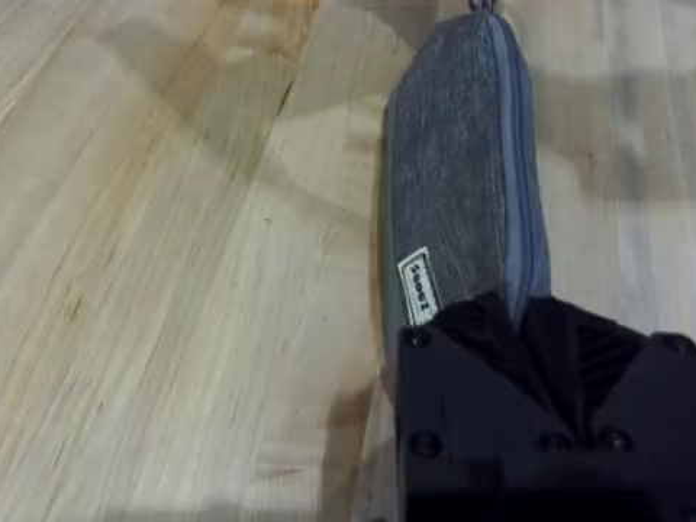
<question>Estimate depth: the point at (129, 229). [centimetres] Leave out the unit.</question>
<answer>28.1</answer>
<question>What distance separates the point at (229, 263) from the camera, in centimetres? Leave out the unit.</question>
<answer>28.0</answer>
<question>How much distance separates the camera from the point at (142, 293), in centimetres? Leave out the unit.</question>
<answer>26.6</answer>
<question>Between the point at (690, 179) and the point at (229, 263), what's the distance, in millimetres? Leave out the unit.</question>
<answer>323</answer>
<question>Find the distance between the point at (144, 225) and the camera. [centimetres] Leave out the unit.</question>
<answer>28.4</answer>
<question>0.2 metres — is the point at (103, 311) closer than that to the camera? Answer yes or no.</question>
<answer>No</answer>
